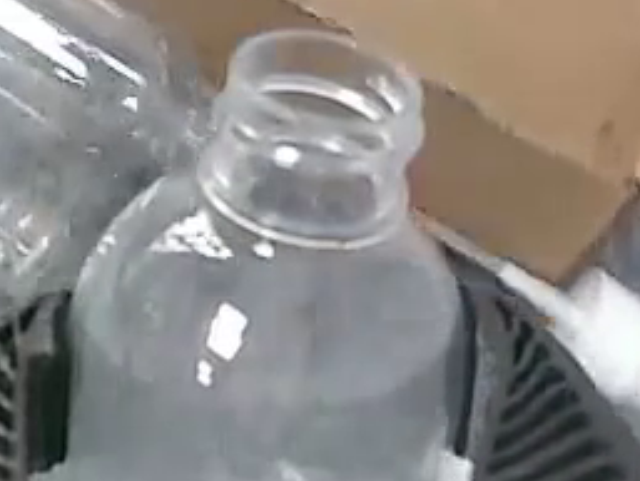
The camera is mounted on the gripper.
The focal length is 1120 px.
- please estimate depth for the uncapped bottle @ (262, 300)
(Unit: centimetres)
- 11.8 cm
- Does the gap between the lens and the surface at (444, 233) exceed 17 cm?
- Yes
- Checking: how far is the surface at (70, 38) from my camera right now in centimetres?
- 27.4 cm
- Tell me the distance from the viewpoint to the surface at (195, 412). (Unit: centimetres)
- 12.0 cm
